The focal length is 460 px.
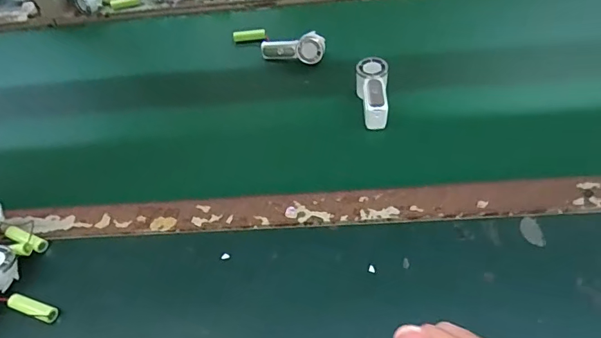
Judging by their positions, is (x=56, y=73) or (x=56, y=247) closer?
(x=56, y=247)

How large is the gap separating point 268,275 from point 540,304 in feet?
0.848

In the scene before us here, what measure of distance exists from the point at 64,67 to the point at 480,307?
2.580ft

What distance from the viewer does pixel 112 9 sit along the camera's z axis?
79.8 centimetres

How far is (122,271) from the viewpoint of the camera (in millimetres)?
481

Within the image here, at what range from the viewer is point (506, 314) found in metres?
0.427

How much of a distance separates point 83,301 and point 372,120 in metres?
0.375

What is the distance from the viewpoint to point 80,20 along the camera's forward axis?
2.636 ft

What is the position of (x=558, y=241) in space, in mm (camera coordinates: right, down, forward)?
(254, 72, 455)

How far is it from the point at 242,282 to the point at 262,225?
2.64 inches

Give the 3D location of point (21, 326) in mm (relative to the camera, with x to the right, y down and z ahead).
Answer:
(-274, 155, 452)

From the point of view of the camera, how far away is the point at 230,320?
0.439m

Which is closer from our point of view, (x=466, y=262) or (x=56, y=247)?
(x=466, y=262)

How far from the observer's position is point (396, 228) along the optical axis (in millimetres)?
481

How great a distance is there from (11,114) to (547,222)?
789mm

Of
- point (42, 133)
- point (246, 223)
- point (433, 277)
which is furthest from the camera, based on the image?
point (42, 133)

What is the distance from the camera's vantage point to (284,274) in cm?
46.5

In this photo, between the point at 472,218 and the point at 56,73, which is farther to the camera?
the point at 56,73

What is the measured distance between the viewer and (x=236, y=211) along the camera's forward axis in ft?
1.683

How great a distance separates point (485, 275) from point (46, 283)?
45.0cm

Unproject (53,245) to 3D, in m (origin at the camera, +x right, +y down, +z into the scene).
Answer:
(-0.275, 0.086, 0.514)

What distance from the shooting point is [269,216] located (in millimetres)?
504

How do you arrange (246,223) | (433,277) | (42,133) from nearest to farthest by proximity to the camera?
(433,277), (246,223), (42,133)
